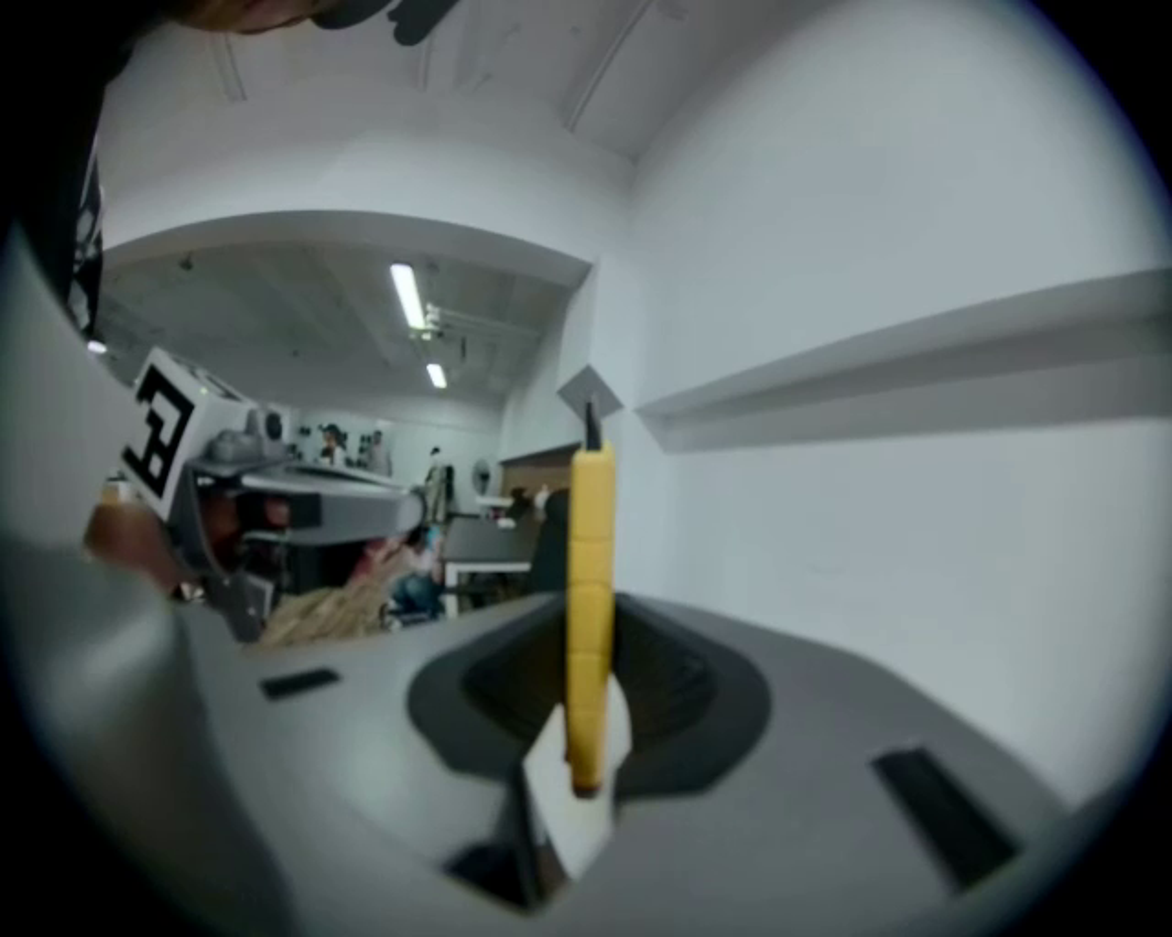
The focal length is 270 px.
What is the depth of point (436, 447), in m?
5.765
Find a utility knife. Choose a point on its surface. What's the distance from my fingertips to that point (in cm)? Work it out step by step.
Where the fingertips would meet: at (576, 590), depth: about 10.7 cm
Utility knife: at (590, 551), depth: about 9.9 cm
Ahead = object depth - fingertip depth = 9.9 - 10.7 = -0.8 cm
Right of the fingertips: about 0.6 cm
Down from the fingertips: about -1.9 cm
Distance = sqrt(ahead^2 + right^2 + down^2) = sqrt((-0.8)^2 + 0.6^2 + (-1.9)^2) = 2.1 cm
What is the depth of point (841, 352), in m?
0.376
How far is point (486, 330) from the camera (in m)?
3.173
